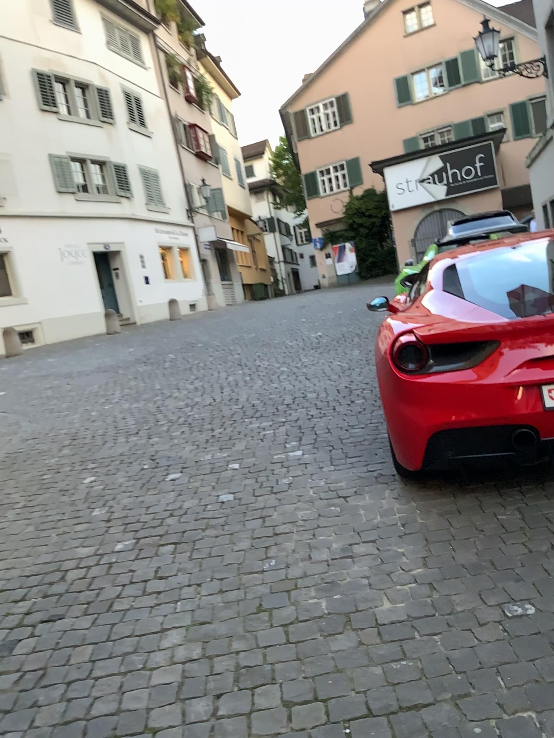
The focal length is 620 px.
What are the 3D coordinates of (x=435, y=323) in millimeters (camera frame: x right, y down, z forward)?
(800, -190, 3078)

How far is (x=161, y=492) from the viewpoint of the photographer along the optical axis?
13.0 ft

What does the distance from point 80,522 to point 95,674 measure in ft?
5.15

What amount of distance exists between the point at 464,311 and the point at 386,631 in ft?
5.78

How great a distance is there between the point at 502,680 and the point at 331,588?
791 millimetres

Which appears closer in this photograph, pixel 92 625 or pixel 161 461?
pixel 92 625

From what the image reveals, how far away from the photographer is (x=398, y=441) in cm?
309

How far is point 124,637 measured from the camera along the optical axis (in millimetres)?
2408

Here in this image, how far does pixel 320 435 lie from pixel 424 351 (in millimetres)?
1763

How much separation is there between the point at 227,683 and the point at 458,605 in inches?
33.9

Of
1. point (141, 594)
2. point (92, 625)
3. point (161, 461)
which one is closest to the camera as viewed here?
point (92, 625)

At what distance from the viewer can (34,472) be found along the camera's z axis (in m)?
4.87

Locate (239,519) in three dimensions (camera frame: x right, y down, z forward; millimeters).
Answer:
(-197, 861, 3352)

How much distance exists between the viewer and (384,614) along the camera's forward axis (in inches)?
89.0

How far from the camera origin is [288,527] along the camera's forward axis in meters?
3.14

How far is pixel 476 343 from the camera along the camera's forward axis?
287 centimetres

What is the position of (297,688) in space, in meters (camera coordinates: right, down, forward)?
(0.07, 1.05, 1.97)

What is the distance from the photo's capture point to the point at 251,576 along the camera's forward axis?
2.70 meters

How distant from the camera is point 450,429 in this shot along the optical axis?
286 cm

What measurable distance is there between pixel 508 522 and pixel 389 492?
0.71m

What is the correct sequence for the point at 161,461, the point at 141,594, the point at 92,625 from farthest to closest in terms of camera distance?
the point at 161,461 > the point at 141,594 > the point at 92,625

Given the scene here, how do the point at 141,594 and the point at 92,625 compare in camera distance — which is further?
the point at 141,594
